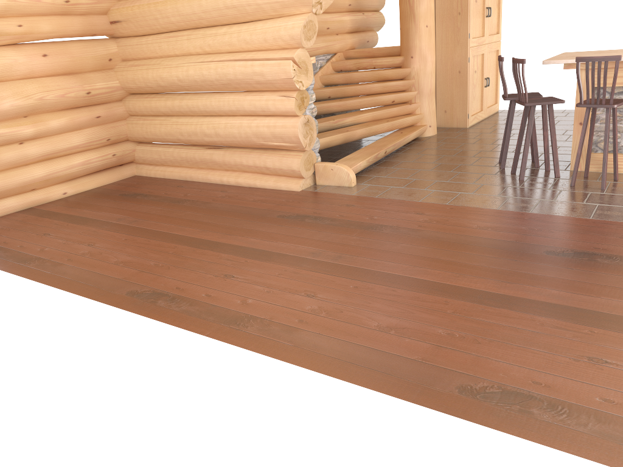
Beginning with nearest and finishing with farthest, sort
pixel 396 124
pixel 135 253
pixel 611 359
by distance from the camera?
pixel 611 359
pixel 135 253
pixel 396 124

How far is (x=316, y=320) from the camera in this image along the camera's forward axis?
11.6 ft

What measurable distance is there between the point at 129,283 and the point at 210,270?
654 mm

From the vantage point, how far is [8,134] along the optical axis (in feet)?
21.6

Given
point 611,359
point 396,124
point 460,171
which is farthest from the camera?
point 396,124

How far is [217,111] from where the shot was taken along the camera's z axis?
6900mm

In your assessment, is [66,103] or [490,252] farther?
[66,103]

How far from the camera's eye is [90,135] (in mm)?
7508

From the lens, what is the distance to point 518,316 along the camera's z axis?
3.37 meters

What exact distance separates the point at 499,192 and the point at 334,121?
2.91 m

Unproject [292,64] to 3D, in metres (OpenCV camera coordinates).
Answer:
(-0.21, -1.88, 6.01)

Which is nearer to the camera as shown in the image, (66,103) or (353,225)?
(353,225)

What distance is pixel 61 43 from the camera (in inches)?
280

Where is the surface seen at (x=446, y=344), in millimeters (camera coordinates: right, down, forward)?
(786, 648, 3148)

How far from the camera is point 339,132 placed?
24.5 ft

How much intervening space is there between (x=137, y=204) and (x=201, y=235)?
1.69 meters

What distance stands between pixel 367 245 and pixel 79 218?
3.57 meters

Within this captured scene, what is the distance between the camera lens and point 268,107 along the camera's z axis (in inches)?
251

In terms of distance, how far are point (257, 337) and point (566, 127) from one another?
720 centimetres

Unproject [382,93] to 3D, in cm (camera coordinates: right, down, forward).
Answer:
(115, -228, 878)

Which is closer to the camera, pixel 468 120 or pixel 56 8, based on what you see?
pixel 56 8

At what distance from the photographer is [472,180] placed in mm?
6295

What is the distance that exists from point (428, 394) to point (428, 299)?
40.7 inches
